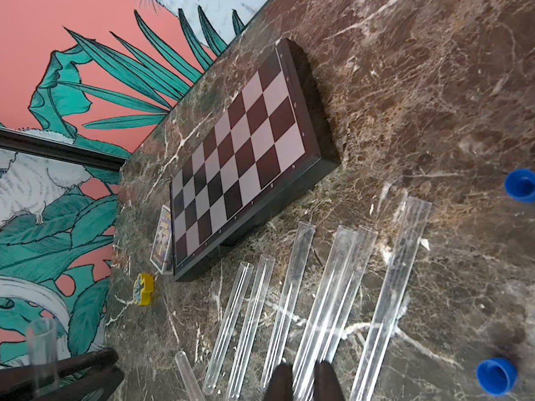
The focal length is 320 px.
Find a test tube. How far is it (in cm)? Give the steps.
Position in the image: (243, 274)
Edge pixels: (205, 394), (247, 262)
Size in the image = √((247 - 205)² + (394 - 262)²) = 139 px
Real size ≈ 16.0 cm
Distance from the camera = focal length · real size / size in the image = 320 · 16.0 / 139 = 36.8 cm
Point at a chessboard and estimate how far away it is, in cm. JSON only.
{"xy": [265, 153], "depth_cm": 32.4}
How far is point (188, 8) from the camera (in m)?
0.473
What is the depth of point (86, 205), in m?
0.787
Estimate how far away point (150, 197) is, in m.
0.626
